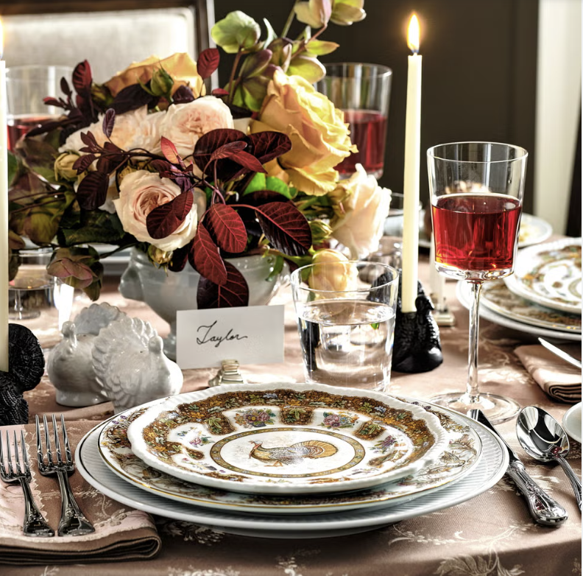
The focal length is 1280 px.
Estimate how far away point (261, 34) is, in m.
1.24
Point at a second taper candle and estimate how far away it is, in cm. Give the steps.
Position in the image: (412, 175)
Opposite edges: (408, 310), (414, 16)
Size in the image = √((414 - 408)² + (310 - 16)²) = 294 px
True size ≈ 27.3 cm
Distance from the camera = focal length · true size / size in the image = 1280 · 27.3 / 294 = 118.9 cm
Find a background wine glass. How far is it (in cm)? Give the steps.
Position in the image: (475, 237)
Opposite edges: (475, 142), (478, 407)
Size in the image = √((478 - 475)² + (407 - 142)²) = 265 px
True size ≈ 23.0 cm
Distance from the camera = focal length · true size / size in the image = 1280 · 23.0 / 265 = 111.1 cm
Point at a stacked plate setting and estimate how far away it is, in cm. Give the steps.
Position in the image: (291, 459)
Opposite edges: (76, 457), (506, 459)
Size in the image = √((506 - 76)² + (459 - 457)²) = 430 px
True size ≈ 30.9 cm
Distance from the camera = focal length · true size / size in the image = 1280 · 30.9 / 430 = 92.0 cm
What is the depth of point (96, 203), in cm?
114.2
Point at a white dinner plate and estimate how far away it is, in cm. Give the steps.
Position in the image: (293, 523)
Opposite edges: (96, 487), (499, 479)
Size in the image = √((499 - 96)² + (487 - 479)²) = 403 px
True size ≈ 27.2 cm
Distance from the camera = focal length · true size / size in the image = 1280 · 27.2 / 403 = 86.4 cm
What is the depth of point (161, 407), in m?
0.99
